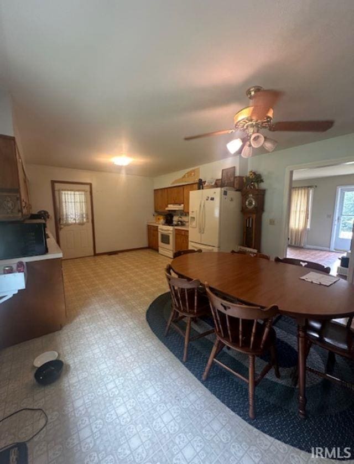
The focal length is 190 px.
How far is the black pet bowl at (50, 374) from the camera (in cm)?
161.7
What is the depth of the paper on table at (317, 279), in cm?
173.0
